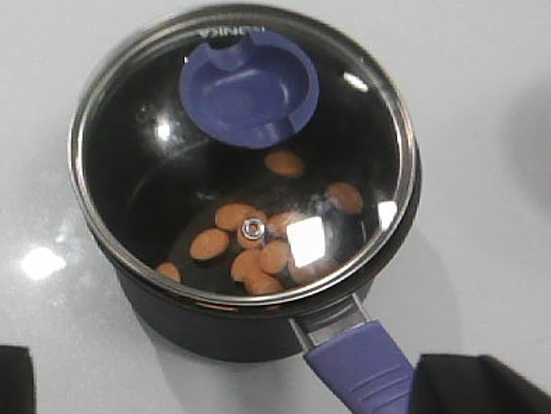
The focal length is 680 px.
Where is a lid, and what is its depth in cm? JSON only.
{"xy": [209, 213], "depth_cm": 40.4}
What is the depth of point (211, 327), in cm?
32.9
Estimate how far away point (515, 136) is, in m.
0.451
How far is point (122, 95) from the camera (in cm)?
36.3
